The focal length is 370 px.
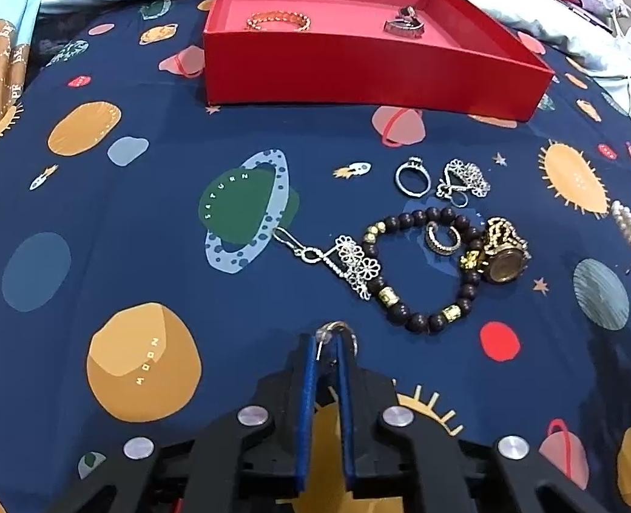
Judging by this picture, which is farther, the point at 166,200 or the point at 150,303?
the point at 166,200

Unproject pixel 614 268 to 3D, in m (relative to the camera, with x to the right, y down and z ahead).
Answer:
(0.189, 0.009, 0.180)

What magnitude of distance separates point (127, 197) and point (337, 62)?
138 mm

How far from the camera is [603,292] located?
0.554ft

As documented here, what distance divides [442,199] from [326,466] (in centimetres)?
14.4

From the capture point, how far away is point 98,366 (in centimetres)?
12.0

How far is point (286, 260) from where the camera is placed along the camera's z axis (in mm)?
158

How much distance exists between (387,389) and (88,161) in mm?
191

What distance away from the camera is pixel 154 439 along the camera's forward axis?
0.360 feet

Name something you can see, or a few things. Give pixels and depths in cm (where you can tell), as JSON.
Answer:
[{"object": "red tray", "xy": [363, 65], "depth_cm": 19.9}, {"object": "silver watch", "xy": [405, 23], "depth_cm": 31.1}, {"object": "small hoop earring", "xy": [338, 330]}, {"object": "silver ring", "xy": [412, 177]}, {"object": "gold watch", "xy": [505, 253], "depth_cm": 15.5}, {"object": "gold chain bracelet", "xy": [279, 16]}]

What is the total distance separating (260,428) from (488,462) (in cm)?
5.1

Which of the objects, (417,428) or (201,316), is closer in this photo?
(417,428)

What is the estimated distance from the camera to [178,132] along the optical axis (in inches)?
7.76

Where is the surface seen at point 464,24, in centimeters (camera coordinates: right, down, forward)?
(15.1, -23.6, 30.5)

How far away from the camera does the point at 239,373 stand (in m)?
0.128

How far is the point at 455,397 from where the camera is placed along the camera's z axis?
131 mm

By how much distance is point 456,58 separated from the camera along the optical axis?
0.199 metres

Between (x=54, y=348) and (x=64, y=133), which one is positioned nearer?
(x=54, y=348)
